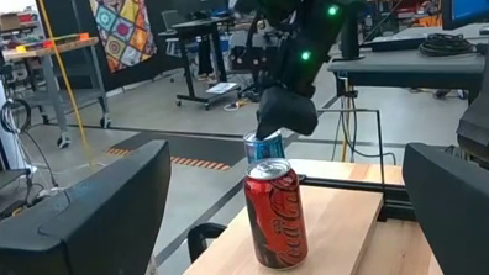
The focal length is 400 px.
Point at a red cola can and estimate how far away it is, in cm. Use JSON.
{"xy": [271, 184], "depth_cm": 45.2}
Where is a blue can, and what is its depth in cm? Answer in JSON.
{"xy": [266, 148], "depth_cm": 53.3}
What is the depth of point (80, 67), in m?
4.682
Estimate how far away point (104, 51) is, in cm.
555.3
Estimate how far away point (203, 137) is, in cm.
366.7
